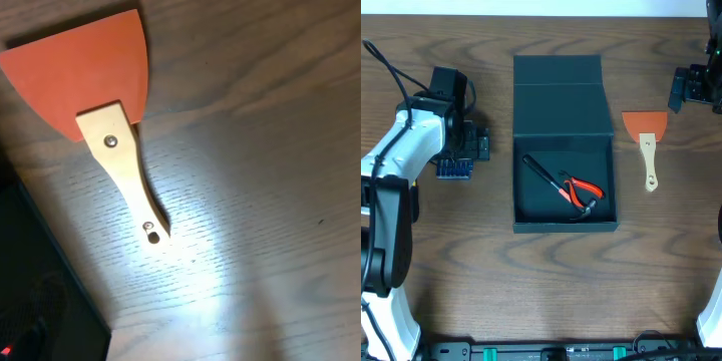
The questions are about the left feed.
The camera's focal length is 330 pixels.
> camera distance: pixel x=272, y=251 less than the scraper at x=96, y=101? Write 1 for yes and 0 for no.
0
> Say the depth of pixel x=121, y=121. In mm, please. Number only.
241
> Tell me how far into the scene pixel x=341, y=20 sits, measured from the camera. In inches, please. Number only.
8.8
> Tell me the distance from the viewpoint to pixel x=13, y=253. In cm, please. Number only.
24.5
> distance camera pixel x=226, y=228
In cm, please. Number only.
29.0
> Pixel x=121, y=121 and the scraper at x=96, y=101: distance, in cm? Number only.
2.2
